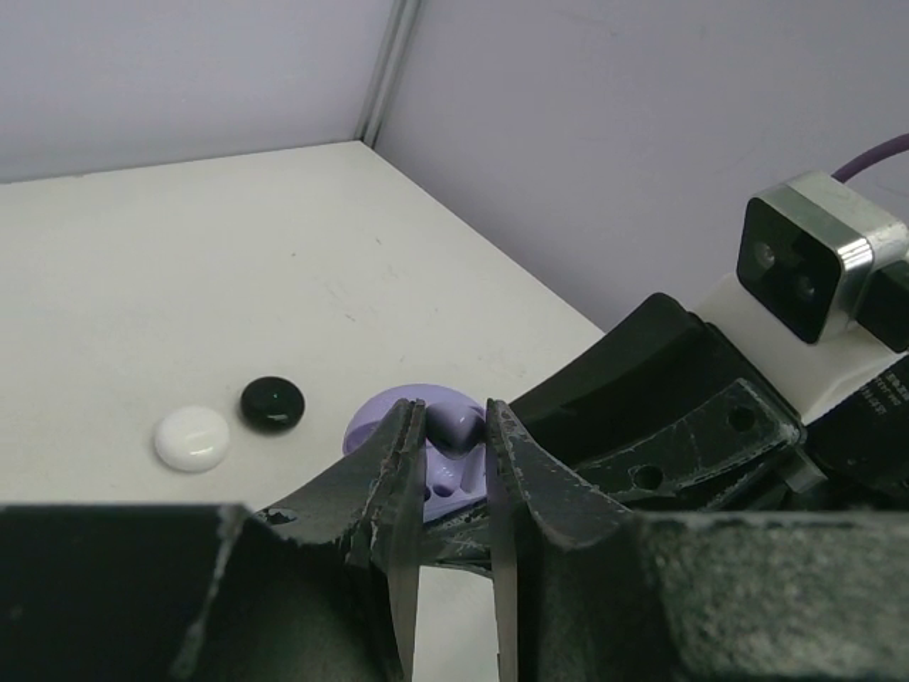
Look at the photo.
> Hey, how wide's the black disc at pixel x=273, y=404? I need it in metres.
roughly 0.047 meters
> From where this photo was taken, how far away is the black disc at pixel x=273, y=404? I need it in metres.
roughly 0.425 meters
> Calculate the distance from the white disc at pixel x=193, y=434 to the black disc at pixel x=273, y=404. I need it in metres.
roughly 0.061 meters
